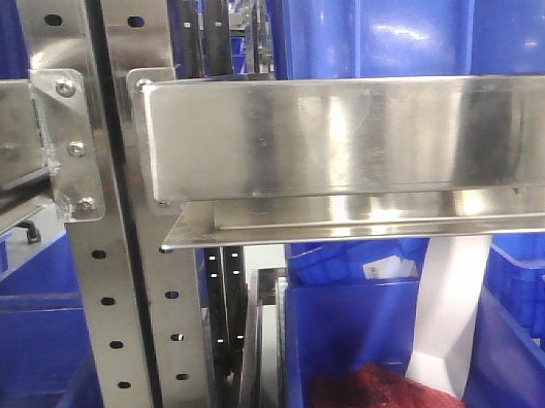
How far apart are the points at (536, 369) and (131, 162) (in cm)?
58.6
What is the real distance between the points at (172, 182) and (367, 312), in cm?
69.1
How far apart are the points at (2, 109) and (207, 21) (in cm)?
69.8
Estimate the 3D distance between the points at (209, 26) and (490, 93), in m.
0.854
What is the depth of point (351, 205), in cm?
34.7
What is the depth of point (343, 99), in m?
0.300
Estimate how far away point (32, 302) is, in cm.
91.4
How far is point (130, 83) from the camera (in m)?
0.408
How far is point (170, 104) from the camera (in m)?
0.292
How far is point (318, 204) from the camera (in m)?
0.346
